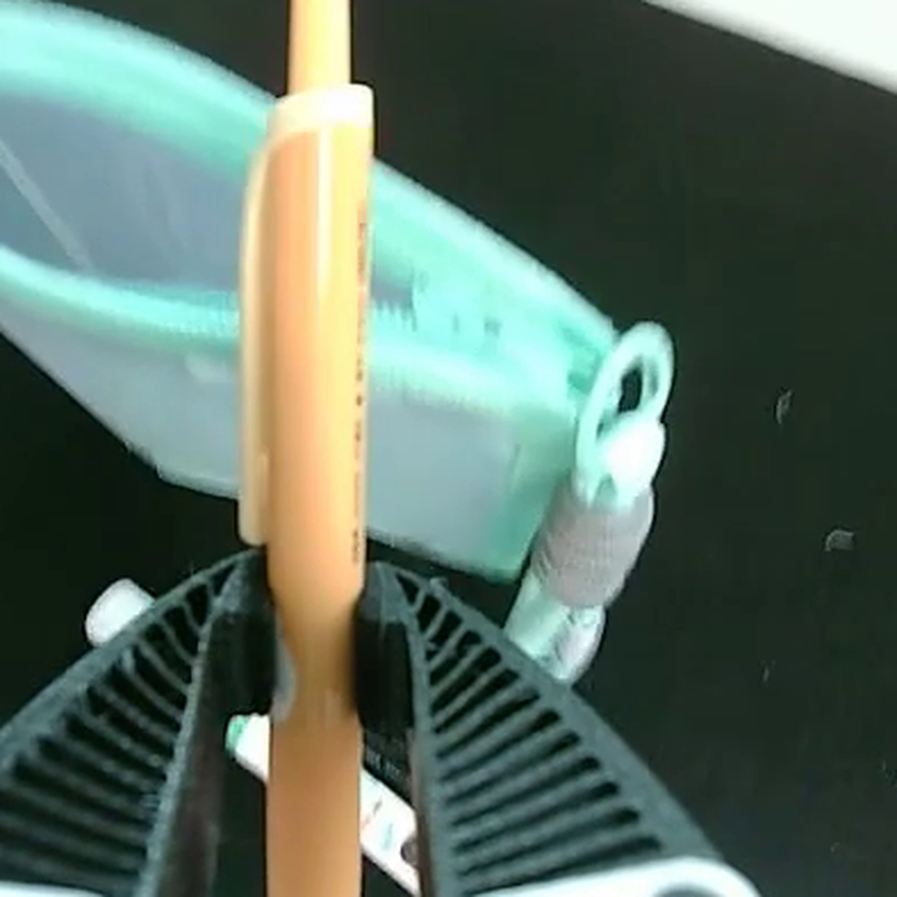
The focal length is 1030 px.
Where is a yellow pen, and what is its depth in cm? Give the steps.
Position in the image: (306, 328)
Endpoints: (241, 480), (364, 482)
Apparent size = sqrt((364 - 241)^2 + (482 - 480)^2) = 123 px
Actual size ≈ 1.6 cm
Depth = focal length * actual size / apparent size = 1030 * 1.6 / 123 = 13.4 cm
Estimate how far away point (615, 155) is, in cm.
43.8
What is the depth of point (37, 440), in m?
0.384
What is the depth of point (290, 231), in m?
0.124
